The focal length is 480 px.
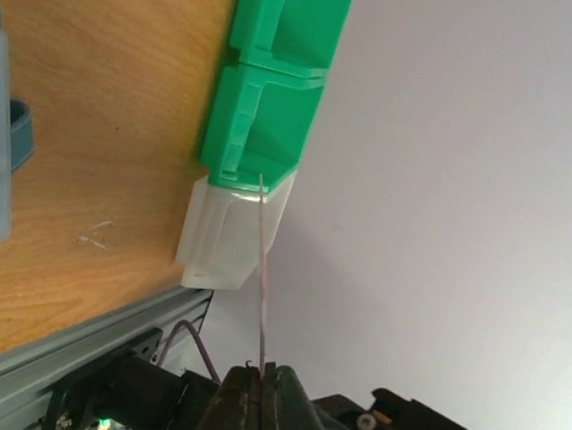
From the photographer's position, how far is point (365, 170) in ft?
2.405

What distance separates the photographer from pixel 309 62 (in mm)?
582

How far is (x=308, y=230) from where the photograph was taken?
748 mm

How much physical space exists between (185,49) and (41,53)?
0.162 m

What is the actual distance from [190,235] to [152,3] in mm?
256

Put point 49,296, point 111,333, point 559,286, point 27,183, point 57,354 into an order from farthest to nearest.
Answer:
point 559,286 > point 111,333 > point 57,354 > point 49,296 > point 27,183

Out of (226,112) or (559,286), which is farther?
(559,286)

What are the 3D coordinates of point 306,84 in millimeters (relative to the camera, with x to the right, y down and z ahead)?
(19, -128, 475)

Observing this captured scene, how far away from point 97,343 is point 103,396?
0.170 feet

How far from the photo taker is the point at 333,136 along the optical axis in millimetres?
739

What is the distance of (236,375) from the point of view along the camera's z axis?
8.6 centimetres

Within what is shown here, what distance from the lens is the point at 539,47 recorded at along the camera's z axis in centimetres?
69.5

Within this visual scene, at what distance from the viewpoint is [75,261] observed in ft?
1.094

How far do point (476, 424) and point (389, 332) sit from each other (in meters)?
0.182

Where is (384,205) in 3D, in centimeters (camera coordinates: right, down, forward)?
(14.7, -1.4, 73.0)

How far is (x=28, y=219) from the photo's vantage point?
26.7 cm

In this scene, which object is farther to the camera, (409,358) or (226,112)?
(409,358)

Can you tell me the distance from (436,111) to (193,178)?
0.398 metres

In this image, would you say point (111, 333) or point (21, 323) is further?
point (111, 333)

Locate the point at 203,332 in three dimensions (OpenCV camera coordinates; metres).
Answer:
(-0.137, 0.193, 0.784)

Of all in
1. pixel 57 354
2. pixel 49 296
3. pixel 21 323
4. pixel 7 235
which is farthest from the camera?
pixel 57 354

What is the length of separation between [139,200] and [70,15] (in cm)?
18.2

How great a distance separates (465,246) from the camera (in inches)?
28.08
